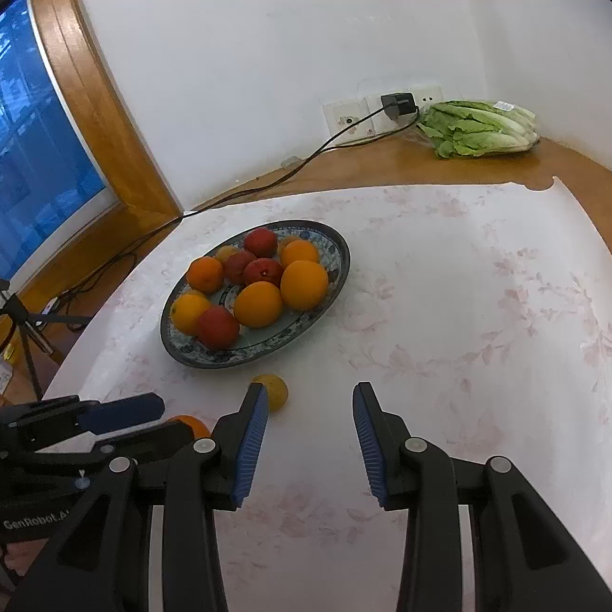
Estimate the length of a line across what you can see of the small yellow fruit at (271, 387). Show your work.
Real span ≈ 2.1 cm
Edge pixels: (264, 374), (282, 405)
Apparent span = √((282 - 264)² + (405 - 374)²) = 36 px
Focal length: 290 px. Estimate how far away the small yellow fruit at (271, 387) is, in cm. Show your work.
Depth = focal length × real span / apparent span = 290 × 2.1 / 36 = 16.9 cm
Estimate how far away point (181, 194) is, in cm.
49.8
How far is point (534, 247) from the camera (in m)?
0.18
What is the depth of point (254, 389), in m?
0.11
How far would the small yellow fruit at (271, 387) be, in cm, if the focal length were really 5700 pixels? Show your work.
Depth = focal length × real span / apparent span = 5700 × 2.1 / 36 = 332.5 cm
